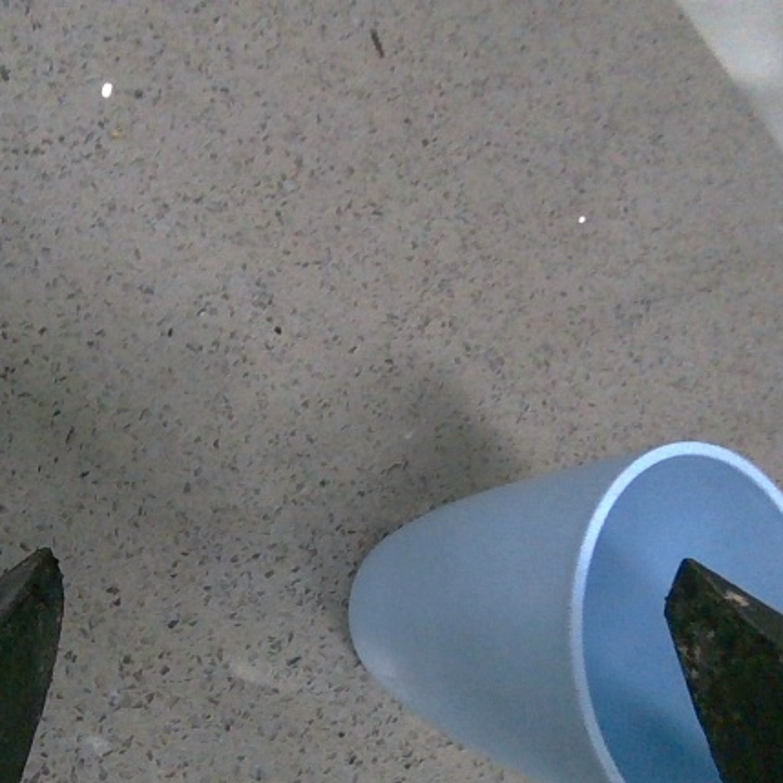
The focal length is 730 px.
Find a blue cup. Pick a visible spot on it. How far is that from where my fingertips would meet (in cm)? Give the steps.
Where the fingertips would meet: at (368, 582), depth ≈ 10.2 cm
Blue cup: at (508, 612), depth ≈ 14.1 cm
Forward = object depth - fingertip depth = 14.1 - 10.2 = 3.9 cm
Right of the fingertips ≈ 3.1 cm
Down from the fingertips ≈ 1.3 cm
Total distance = √(forward² + right² + down²) = √(3.9² + 3.1² + 1.3²) = 5.1 cm
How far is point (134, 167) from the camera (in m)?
0.216
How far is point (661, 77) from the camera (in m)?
0.342
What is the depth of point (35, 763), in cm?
17.9
